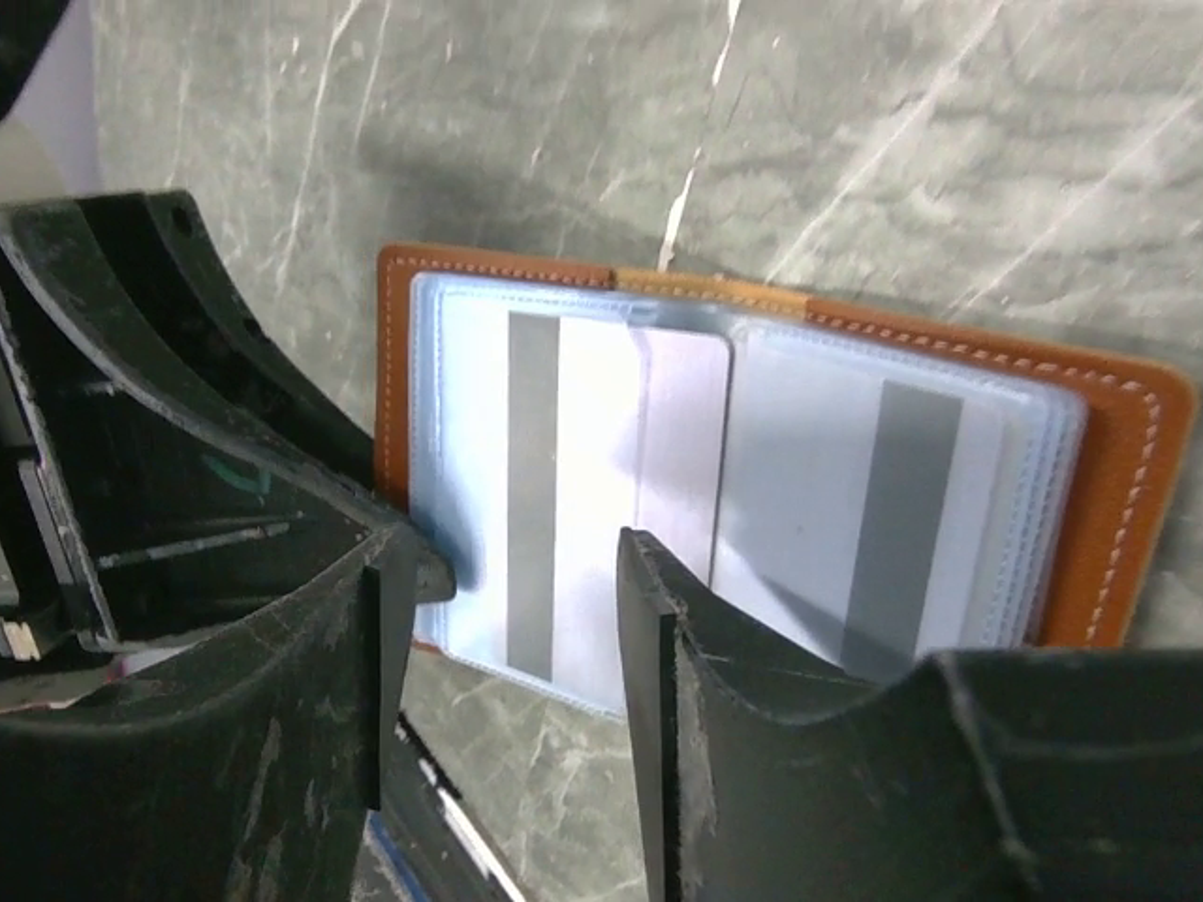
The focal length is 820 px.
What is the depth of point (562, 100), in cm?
18.6
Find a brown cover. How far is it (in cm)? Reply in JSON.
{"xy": [1138, 393], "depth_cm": 10.3}
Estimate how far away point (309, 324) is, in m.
0.316
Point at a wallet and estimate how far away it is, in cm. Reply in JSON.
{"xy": [899, 474], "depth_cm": 12.5}
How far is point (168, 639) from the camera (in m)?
0.190
